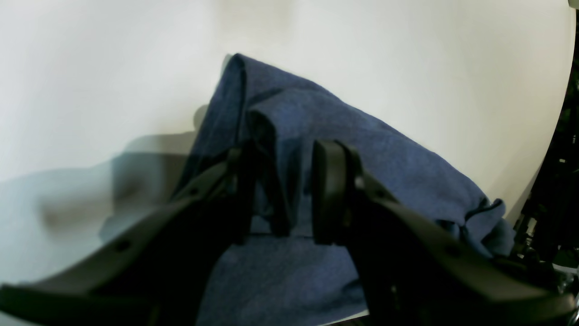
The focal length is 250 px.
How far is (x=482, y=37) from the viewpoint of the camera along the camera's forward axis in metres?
0.263

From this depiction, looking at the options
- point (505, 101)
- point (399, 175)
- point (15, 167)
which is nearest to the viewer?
point (15, 167)

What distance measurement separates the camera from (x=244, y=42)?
12.5 centimetres

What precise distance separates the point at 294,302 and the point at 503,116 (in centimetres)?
40.1

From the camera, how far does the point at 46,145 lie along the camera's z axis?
0.306 ft

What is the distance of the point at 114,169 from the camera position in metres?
0.108

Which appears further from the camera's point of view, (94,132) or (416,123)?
(416,123)

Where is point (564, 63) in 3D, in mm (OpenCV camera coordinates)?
(536, -203, 474)

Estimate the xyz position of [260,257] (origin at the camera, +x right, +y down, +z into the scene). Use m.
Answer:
(-0.021, 0.057, 0.153)

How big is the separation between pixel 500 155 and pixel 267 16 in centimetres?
44.7

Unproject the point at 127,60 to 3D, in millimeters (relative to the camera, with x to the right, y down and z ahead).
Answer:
(-69, -43, 100)

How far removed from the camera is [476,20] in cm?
24.7

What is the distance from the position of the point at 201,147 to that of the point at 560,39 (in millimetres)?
634

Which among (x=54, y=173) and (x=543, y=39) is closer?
(x=54, y=173)

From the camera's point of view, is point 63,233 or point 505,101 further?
point 505,101

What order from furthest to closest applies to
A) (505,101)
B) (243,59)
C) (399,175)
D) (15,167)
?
(505,101) > (399,175) > (243,59) > (15,167)

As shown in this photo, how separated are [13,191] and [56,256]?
0.032 metres

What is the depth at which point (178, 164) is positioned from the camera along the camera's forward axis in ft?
0.403

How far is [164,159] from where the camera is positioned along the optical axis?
0.118 m

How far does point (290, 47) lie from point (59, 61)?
0.103 m

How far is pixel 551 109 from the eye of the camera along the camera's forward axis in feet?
1.658

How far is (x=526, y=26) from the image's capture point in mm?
324

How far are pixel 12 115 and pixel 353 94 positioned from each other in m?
0.173
